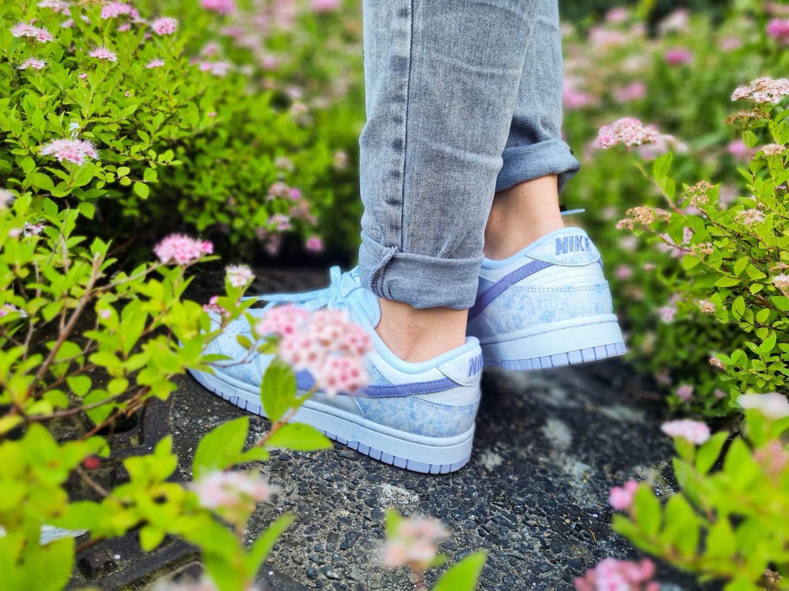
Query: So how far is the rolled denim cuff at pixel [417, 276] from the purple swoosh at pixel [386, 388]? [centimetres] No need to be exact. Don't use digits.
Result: eleven centimetres
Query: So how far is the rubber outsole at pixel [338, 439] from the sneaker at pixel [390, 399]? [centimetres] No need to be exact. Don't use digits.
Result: seven centimetres
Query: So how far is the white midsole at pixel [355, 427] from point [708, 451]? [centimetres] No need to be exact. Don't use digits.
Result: thirty-three centimetres
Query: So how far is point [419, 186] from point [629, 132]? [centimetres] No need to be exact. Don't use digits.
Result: twenty-five centimetres
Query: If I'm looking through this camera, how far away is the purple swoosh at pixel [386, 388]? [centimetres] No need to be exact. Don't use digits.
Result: sixty-five centimetres
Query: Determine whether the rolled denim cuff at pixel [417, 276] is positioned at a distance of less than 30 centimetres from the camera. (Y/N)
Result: N
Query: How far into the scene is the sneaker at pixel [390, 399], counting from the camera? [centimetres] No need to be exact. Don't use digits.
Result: sixty-five centimetres
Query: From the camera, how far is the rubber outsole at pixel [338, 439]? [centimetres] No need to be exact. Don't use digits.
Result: sixty-eight centimetres
